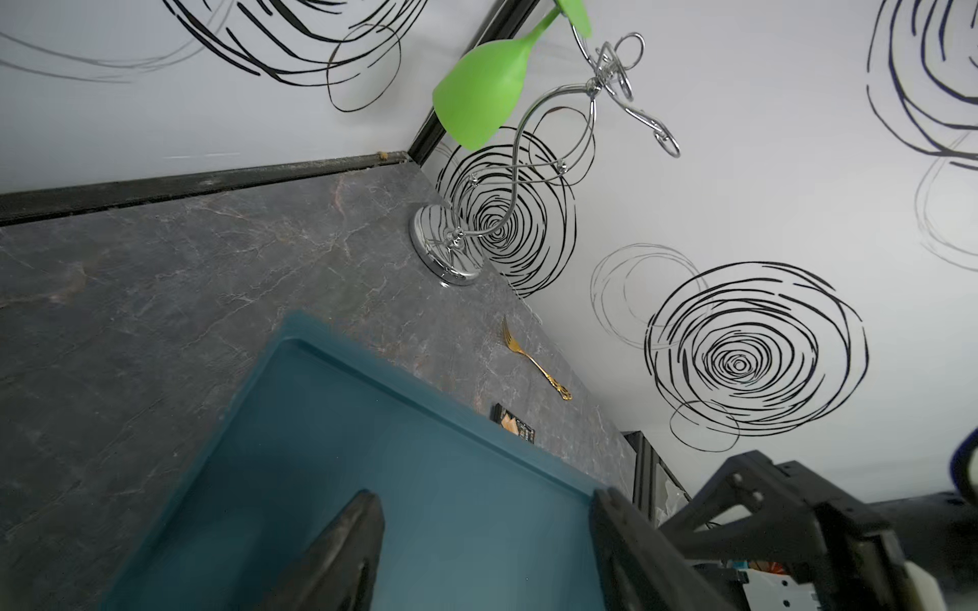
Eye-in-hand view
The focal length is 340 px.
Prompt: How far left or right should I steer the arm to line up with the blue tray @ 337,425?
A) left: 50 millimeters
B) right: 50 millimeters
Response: A

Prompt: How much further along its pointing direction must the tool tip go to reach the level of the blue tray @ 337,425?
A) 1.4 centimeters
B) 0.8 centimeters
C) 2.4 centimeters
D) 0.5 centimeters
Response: C

